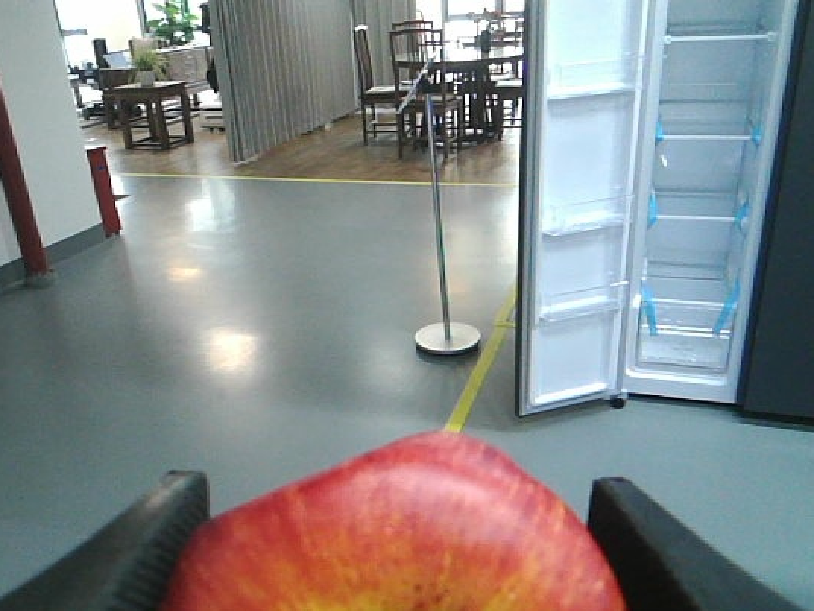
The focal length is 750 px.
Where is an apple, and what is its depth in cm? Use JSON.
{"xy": [412, 588], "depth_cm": 9.1}
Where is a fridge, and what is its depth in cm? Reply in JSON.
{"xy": [655, 98], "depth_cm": 213.0}
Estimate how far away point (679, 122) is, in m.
2.580
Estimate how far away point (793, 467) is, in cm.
215.8
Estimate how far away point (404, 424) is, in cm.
248.6
